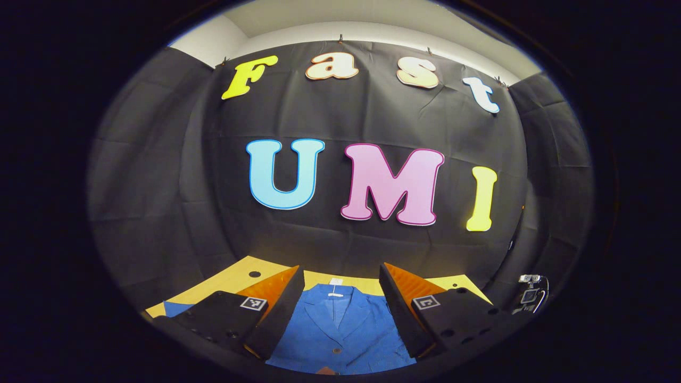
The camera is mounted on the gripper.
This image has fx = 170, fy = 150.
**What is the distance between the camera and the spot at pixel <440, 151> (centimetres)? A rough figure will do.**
55cm

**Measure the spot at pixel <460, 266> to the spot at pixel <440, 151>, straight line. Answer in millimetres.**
558mm

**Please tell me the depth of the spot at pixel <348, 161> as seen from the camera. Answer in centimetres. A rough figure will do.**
61cm

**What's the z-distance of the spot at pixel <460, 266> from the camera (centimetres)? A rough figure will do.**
54cm

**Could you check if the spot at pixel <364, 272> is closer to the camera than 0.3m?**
no

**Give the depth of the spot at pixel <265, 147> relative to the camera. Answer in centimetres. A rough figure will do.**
63cm

